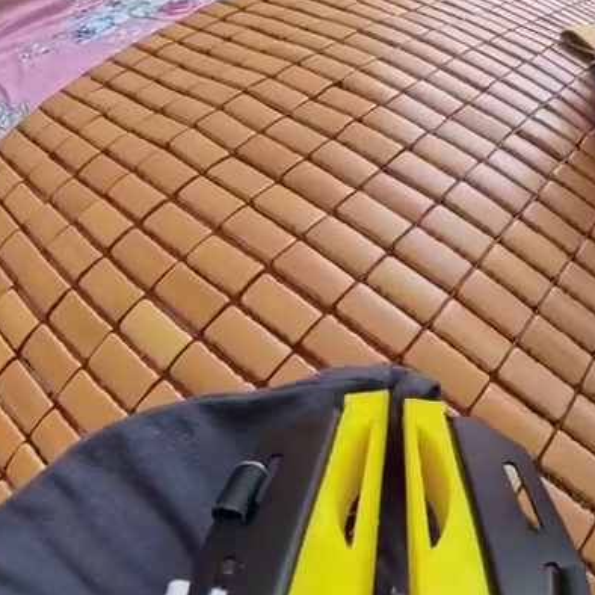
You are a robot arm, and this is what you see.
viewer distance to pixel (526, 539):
0.062 meters
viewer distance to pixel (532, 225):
0.262 meters
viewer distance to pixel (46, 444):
0.214 meters
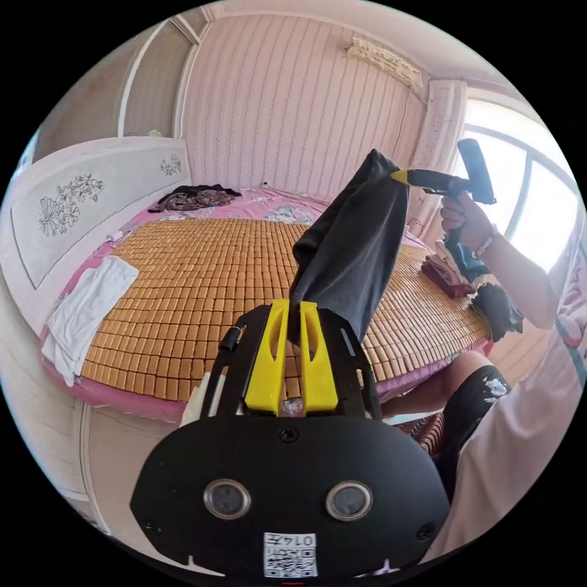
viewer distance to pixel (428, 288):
0.776 meters
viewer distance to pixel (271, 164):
1.742 meters
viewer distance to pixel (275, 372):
0.072 meters
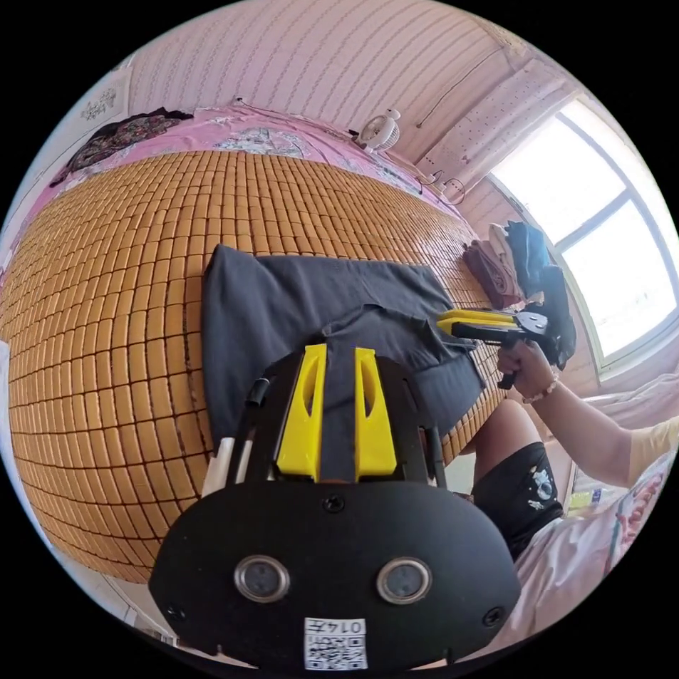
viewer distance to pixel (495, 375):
0.499 meters
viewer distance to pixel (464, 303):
0.566 meters
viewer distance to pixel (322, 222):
0.419 meters
